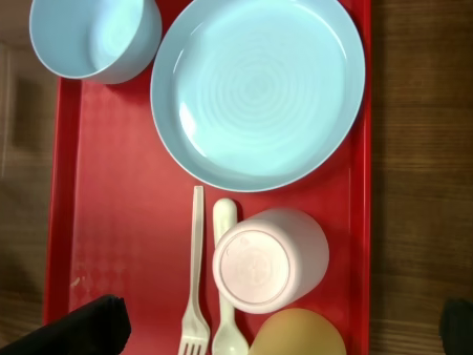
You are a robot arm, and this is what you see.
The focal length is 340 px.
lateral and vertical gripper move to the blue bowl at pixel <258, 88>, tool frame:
24 mm to the left / 26 mm up
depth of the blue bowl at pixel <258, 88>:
299 mm
